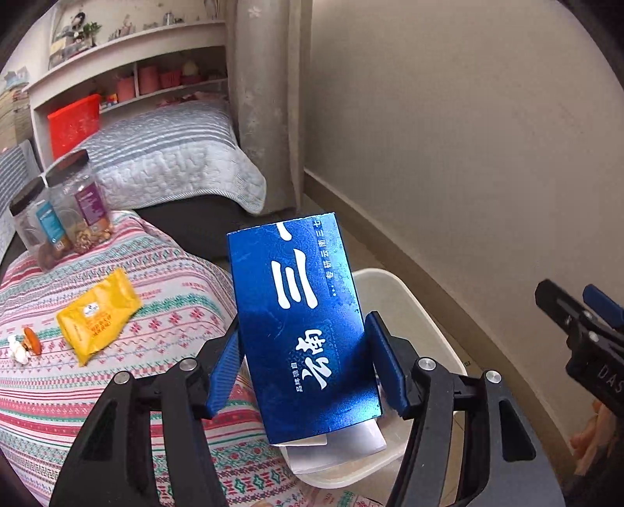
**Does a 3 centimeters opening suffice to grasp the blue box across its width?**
No

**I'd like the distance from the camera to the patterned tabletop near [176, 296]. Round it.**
Roughly 27 centimeters

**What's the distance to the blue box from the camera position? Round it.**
Roughly 10 centimeters

